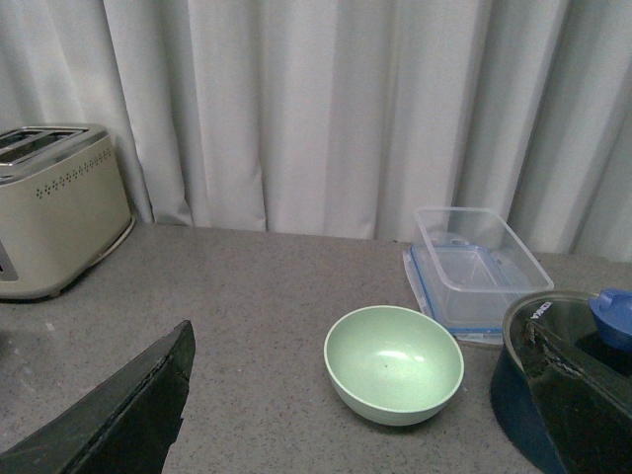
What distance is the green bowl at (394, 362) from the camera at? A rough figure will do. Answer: approximately 43 cm
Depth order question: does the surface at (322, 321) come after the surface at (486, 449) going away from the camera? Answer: yes
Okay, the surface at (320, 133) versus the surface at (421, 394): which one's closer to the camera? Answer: the surface at (421, 394)
